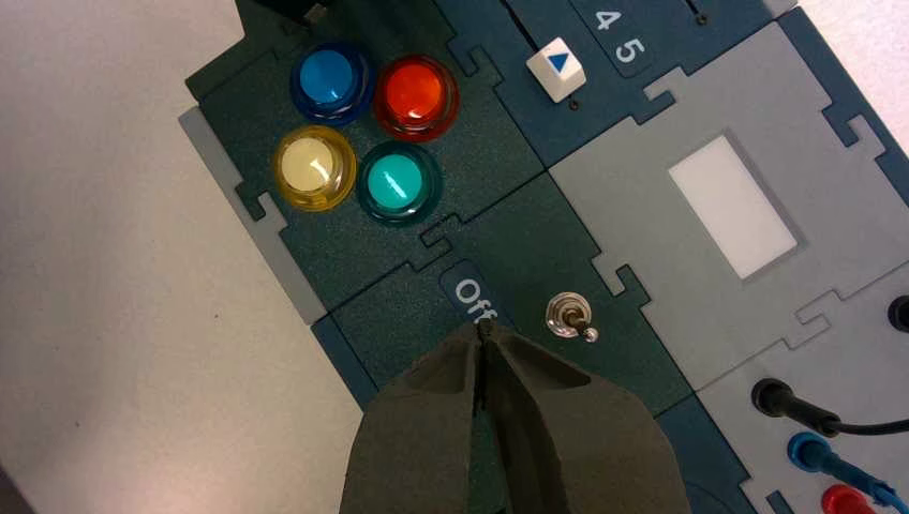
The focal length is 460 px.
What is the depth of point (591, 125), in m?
0.169
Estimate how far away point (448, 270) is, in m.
0.172
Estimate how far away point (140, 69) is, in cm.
27.1
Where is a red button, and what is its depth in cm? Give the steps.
Location: (418, 96)
Endpoints: (409, 140), (426, 56)
Apparent span = √((426 - 409)² + (140 - 56)²) = 86 px
True span ≈ 3.1 cm
Depth = focal length × true span / apparent span = 460 × 3.1 / 86 = 16.6 cm
